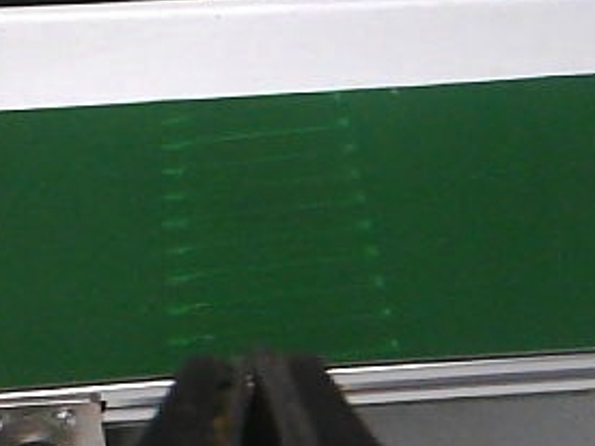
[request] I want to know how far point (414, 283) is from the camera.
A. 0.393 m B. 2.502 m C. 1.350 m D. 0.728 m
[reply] A. 0.393 m
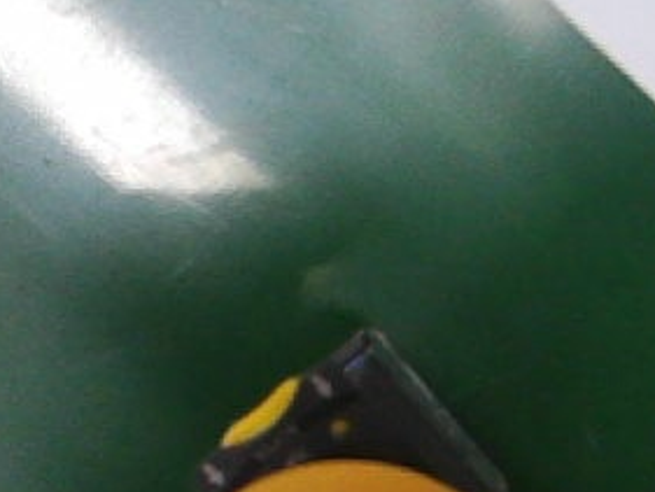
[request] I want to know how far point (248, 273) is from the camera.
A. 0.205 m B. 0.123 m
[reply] A. 0.205 m
